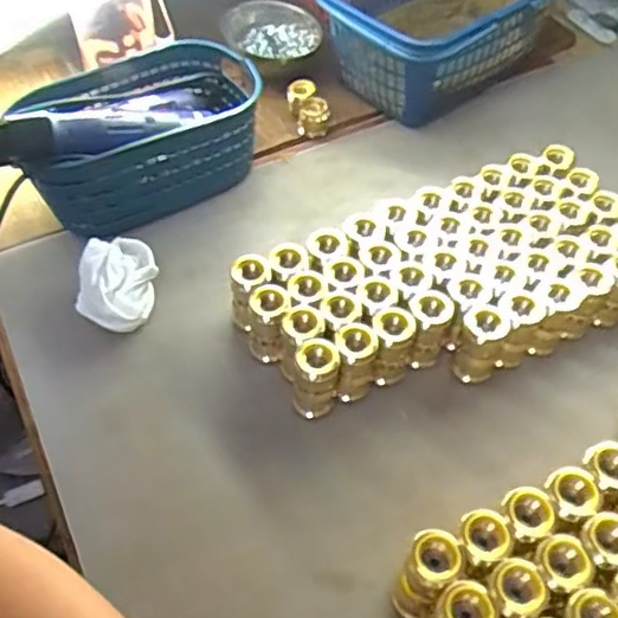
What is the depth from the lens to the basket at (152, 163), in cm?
68.7
